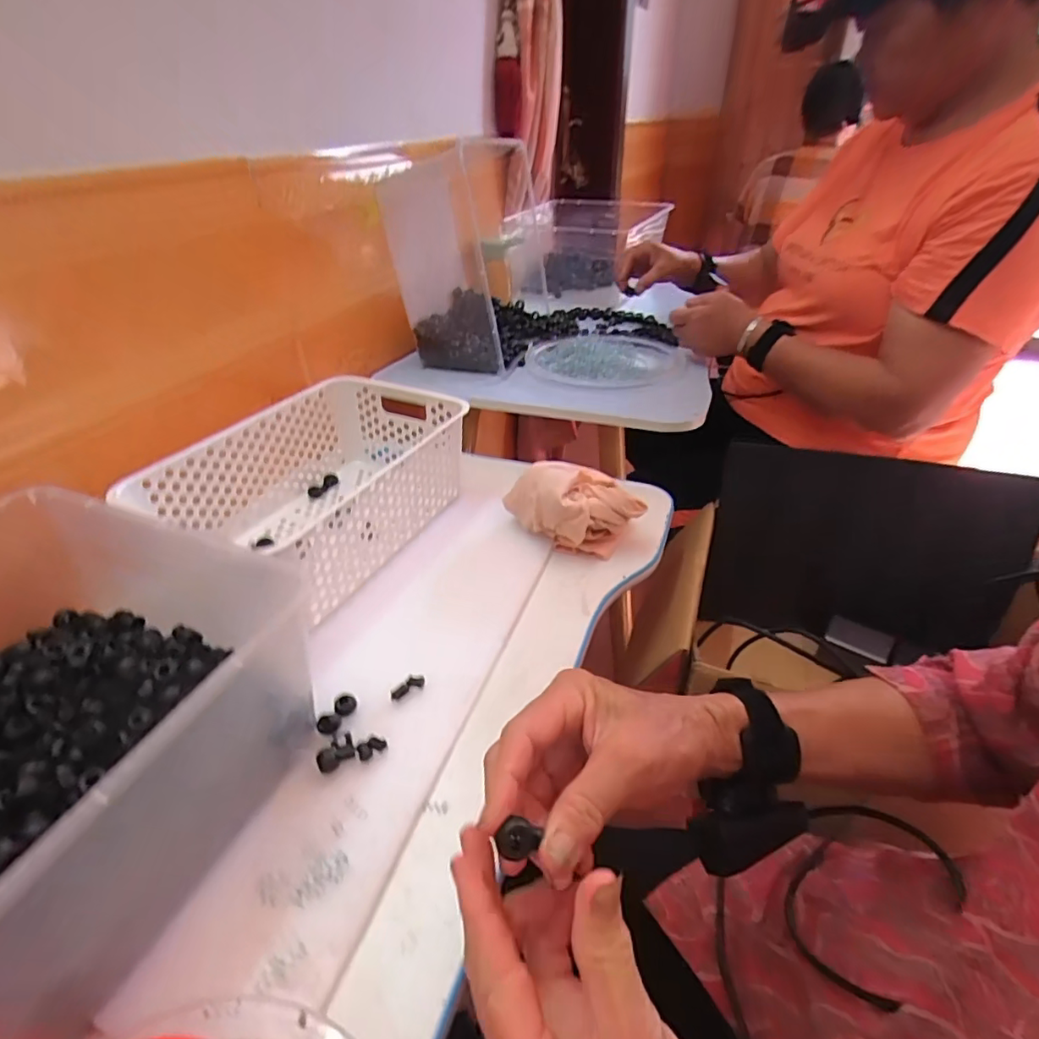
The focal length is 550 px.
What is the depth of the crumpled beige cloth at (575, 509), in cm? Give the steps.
Endpoints: (519, 477), (623, 532)
Physical size ≈ 12.5 cm
Apparent size = √((623 − 519)² + (532 − 477)²) = 118 px
Depth = focal length × physical size / apparent size = 550 × 12.5 / 118 = 58.3 cm
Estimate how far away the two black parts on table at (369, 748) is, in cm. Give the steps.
Endpoints: (357, 756), (385, 740)
Physical size ≈ 2.4 cm
Apparent size = √((385 − 357)² + (756 − 740)²) = 32 px
Depth = focal length × physical size / apparent size = 550 × 2.4 / 32 = 41.2 cm
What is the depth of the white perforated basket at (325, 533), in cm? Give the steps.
Endpoints: (108, 499), (467, 407)
Physical size ≈ 39.7 cm
Apparent size = √((467 − 108)² + (499 − 407)²) = 371 px
Depth = focal length × physical size / apparent size = 550 × 39.7 / 371 = 58.9 cm
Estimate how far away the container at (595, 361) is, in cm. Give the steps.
Endpoints: (525, 360), (685, 360)
Physical size ≈ 24.7 cm
Apparent size = 685 − 525 = 160 px
Depth = focal length × physical size / apparent size = 550 × 24.7 / 160 = 84.9 cm
